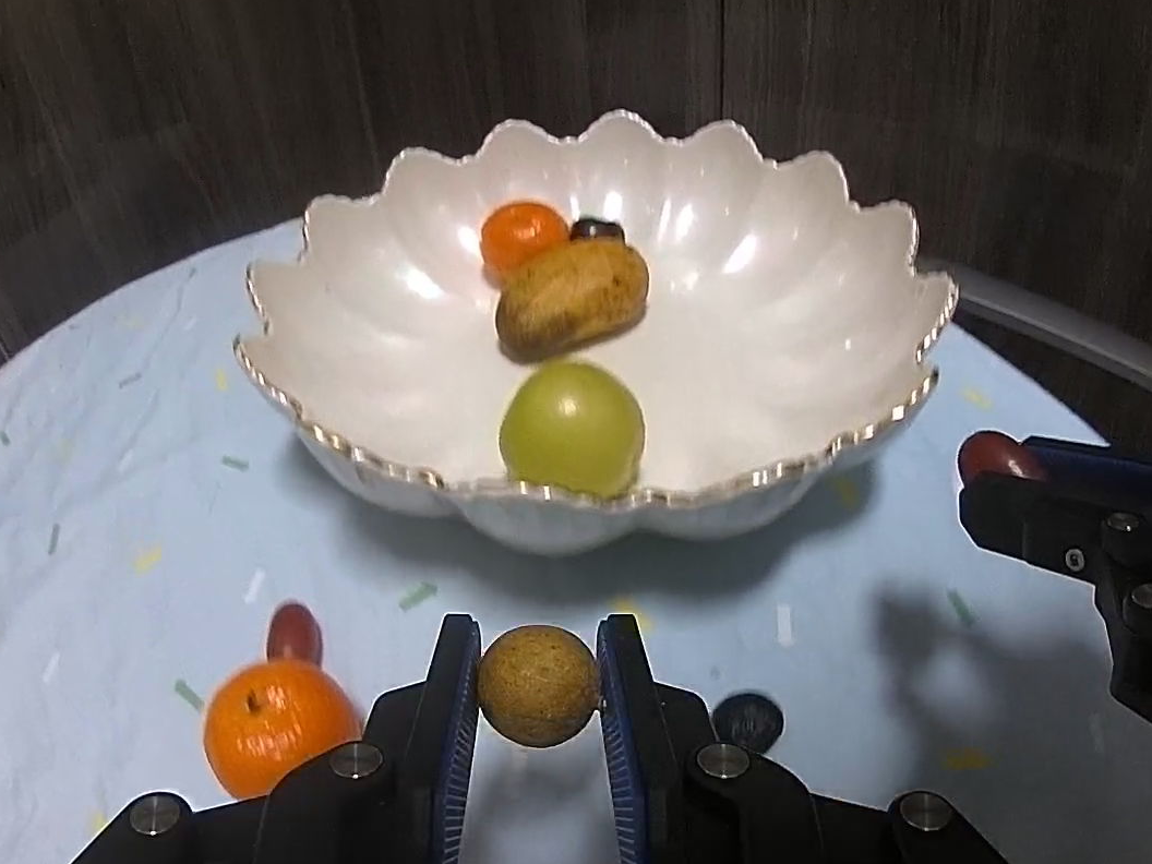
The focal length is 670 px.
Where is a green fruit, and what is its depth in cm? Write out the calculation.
Location: (573, 424)
Endpoints: (506, 411), (644, 440)
Size in the image = √((644 − 506)² + (440 − 411)²) = 141 px
Physical size ≈ 4.6 cm
Depth = focal length × physical size ÷ size in the image = 670 × 4.6 ÷ 141 = 21.9 cm
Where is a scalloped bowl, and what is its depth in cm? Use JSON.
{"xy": [784, 335], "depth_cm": 28.7}
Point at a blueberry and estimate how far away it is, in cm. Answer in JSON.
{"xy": [748, 720], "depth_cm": 17.0}
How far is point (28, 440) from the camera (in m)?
0.297
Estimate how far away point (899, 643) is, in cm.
19.0
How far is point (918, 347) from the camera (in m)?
0.201
